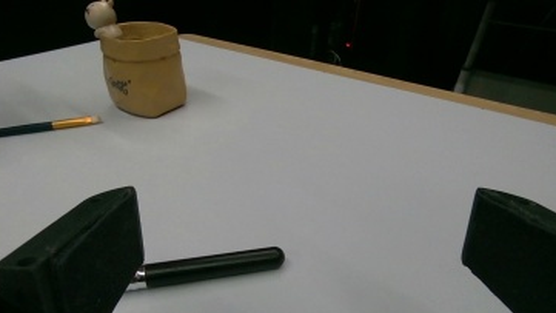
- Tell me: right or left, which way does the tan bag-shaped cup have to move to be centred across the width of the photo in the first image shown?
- right
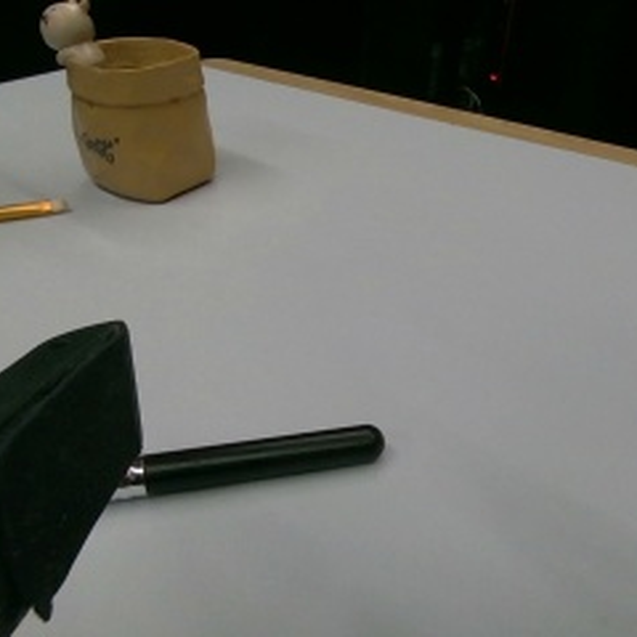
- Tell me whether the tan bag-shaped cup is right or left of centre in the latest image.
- left
